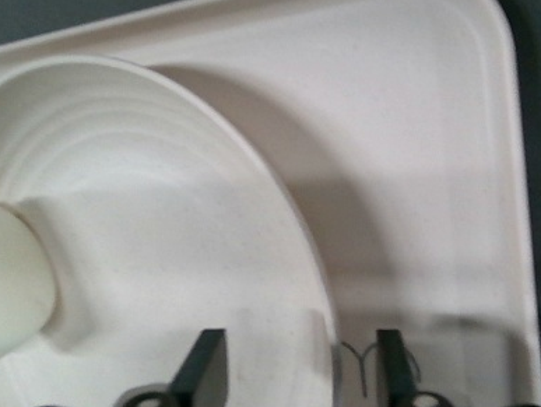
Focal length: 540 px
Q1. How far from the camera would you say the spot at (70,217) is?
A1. approx. 22.8 centimetres

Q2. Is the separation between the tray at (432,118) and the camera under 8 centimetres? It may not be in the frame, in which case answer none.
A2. no

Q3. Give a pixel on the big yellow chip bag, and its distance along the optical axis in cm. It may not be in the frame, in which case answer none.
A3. none

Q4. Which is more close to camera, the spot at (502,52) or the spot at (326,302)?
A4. the spot at (502,52)

